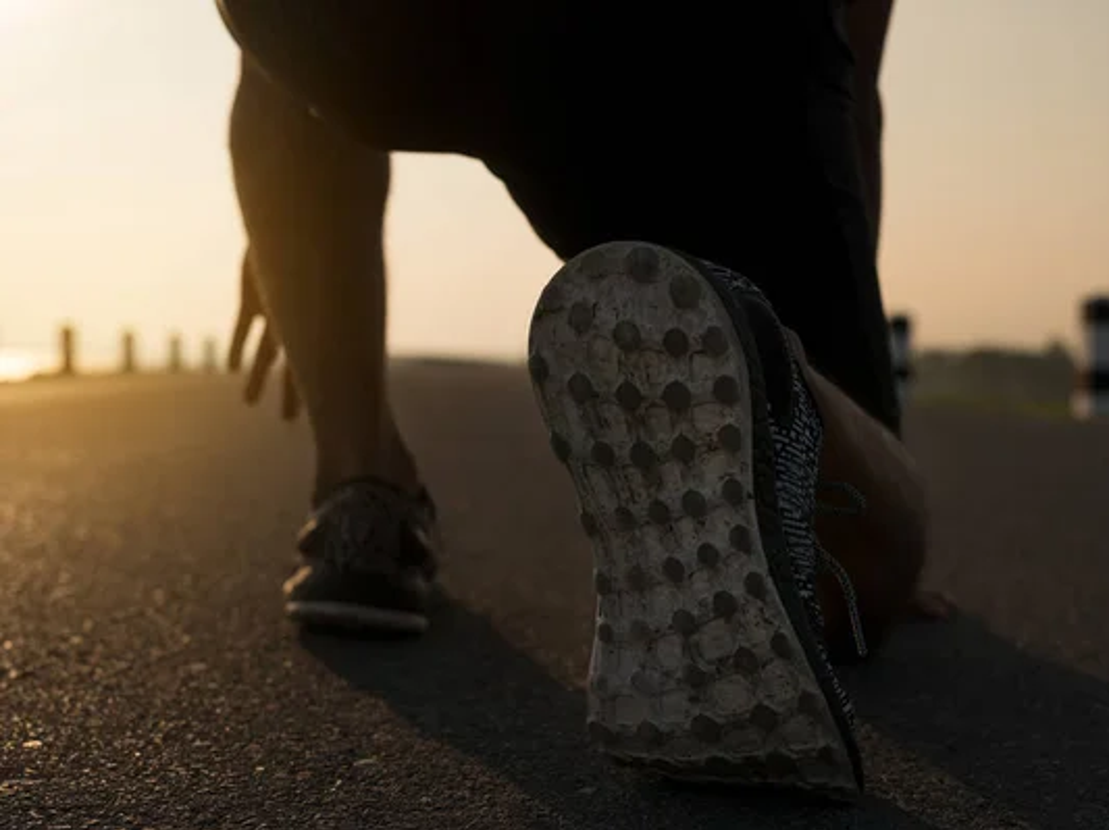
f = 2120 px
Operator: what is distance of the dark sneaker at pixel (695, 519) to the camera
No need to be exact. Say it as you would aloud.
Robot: ninety-nine centimetres
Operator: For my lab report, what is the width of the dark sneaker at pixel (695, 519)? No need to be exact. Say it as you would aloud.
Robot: eleven centimetres
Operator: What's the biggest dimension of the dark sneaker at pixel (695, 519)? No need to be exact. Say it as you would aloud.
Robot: twenty-six centimetres
